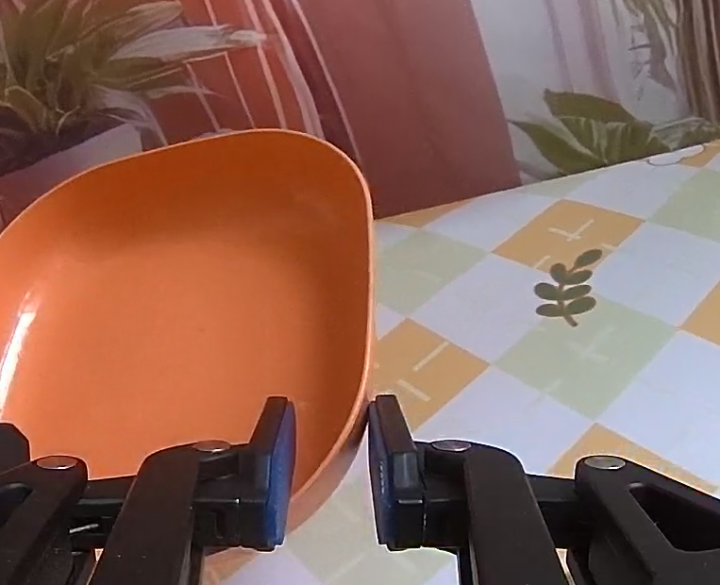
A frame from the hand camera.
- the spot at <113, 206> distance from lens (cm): 21.7
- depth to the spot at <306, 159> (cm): 20.0
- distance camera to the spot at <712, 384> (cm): 24.1
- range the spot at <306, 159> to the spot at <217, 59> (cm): 30.0
